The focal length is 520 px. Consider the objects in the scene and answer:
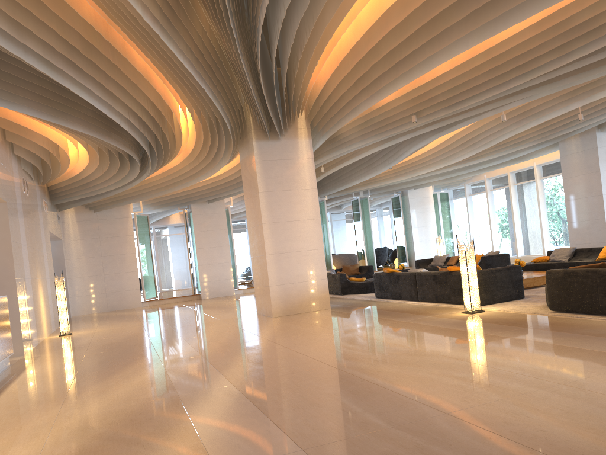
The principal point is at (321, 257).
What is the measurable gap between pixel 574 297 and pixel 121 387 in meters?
5.46

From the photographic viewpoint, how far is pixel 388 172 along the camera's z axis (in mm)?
18928

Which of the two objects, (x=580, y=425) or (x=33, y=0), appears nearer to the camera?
(x=580, y=425)

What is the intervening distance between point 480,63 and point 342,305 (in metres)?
5.42

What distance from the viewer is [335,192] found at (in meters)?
20.4

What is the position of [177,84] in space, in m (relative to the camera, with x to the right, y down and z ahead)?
(-2.12, -2.56, 7.76)

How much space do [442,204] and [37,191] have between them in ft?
54.7

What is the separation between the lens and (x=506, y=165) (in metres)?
18.3

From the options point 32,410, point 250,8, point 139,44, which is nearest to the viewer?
point 32,410

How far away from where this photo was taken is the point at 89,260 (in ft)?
60.0

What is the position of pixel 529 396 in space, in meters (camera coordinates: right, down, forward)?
(1.43, 0.95, 3.59)

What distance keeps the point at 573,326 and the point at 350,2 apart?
451cm

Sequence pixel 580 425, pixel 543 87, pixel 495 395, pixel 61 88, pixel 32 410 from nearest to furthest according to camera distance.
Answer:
pixel 580 425 → pixel 495 395 → pixel 32 410 → pixel 61 88 → pixel 543 87

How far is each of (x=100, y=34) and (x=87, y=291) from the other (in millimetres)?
13641

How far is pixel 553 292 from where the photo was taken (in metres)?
6.95

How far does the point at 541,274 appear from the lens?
1083 centimetres

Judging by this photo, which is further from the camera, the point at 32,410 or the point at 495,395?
the point at 32,410

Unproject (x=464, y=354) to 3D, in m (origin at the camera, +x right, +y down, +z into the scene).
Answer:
(1.40, 0.94, 5.12)

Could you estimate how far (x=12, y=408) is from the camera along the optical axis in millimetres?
4993

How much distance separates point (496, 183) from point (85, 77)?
17807 mm

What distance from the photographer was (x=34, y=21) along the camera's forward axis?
532 centimetres

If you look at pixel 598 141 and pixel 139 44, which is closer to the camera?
pixel 139 44

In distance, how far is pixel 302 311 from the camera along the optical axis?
34.9 ft
